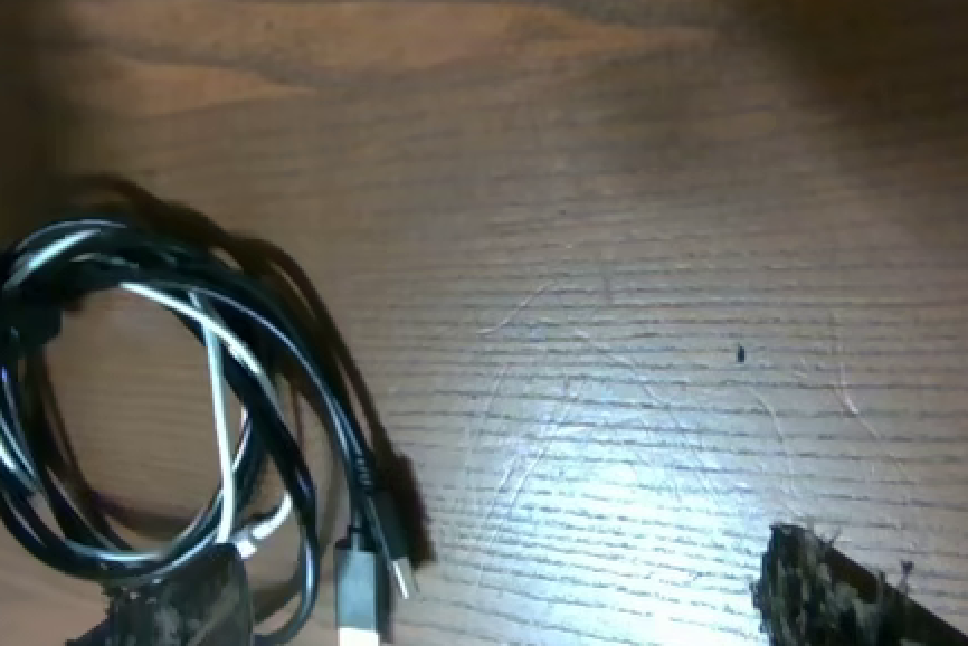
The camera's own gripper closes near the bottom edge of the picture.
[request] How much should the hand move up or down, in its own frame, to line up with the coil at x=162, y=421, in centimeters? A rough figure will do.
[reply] 5 centimeters down
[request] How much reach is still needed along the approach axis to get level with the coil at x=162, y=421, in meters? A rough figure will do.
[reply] about 0.14 meters
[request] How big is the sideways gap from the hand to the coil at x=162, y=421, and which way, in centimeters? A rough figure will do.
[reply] 11 centimeters to the left
